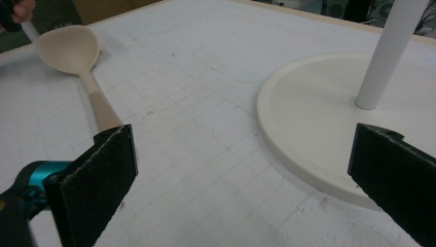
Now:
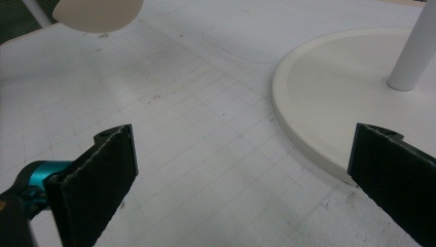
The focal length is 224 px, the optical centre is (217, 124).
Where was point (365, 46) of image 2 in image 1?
[338, 69]
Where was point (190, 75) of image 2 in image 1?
[182, 92]
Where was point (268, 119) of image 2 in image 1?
[253, 134]
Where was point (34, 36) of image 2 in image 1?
[28, 51]
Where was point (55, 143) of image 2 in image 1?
[52, 156]
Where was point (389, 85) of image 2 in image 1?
[356, 105]
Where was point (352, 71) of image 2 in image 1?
[326, 91]
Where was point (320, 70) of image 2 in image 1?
[298, 90]
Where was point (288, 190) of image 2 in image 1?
[270, 197]
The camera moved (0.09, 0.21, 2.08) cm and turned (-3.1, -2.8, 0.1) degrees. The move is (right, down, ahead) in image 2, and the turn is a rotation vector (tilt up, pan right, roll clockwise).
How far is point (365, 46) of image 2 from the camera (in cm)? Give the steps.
Match in image 1: (338, 69)
Lens distortion: small
Without the rotation = (338, 69) rotated by (3.1, 2.8, -0.1) degrees = (354, 54)
Disparity in x = 354 − 365 = -11 px
Pixels from centre = 354 − 217 = 137 px
Depth = (focal length × move right − pixels from centre × move ahead) / disparity = (224 × 0.09 − 137 × 2.08) / (-11) = (20.16 − 284.96) / (-11) = -264.8 / (-11) = 24.1 cm
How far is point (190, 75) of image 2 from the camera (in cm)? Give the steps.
Match in image 1: (182, 92)
Lens distortion: small
Without the rotation = (182, 92) rotated by (3.1, 2.8, -0.1) degrees = (193, 80)
Disparity in y = 80 − 75 = 5 px, too small to triangulate
Estimated depth ≈ 26.2 cm
